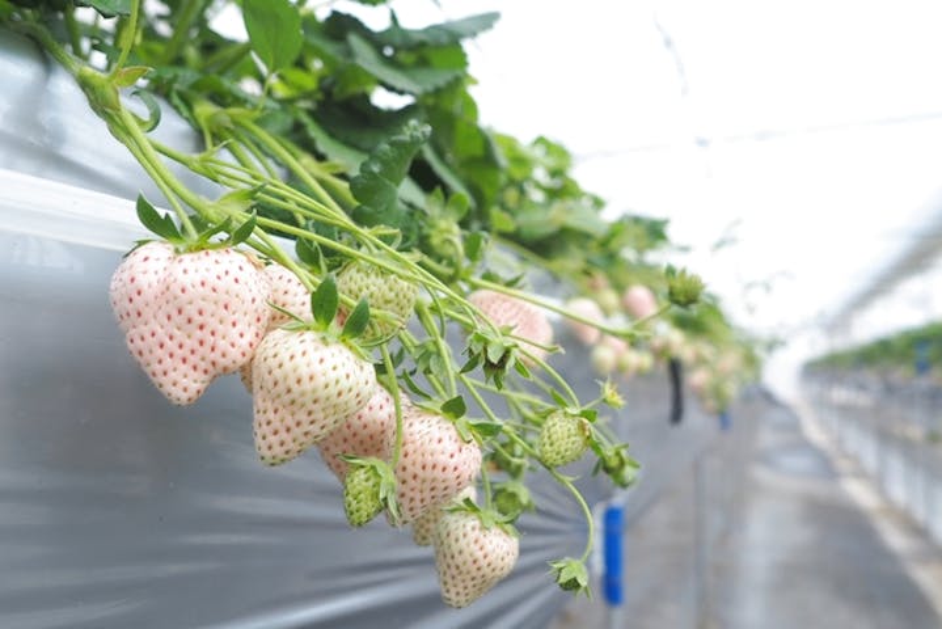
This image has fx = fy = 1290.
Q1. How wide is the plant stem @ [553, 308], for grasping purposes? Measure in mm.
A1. 3

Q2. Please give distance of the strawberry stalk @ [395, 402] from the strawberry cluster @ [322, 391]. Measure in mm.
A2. 39

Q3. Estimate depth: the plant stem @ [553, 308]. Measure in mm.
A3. 474

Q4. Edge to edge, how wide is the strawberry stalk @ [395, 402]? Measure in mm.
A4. 2

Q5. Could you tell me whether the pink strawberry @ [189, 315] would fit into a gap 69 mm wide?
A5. Yes

